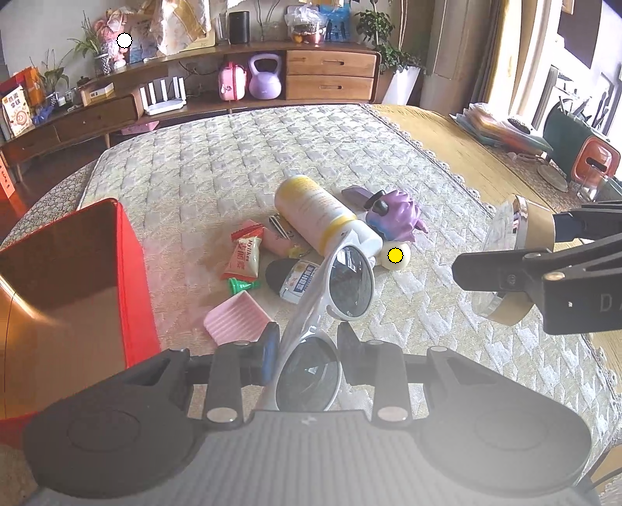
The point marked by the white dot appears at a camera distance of 108.3 cm.
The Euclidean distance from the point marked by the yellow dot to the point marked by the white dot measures 192.4 cm.
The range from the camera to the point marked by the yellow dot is 23.5 cm.
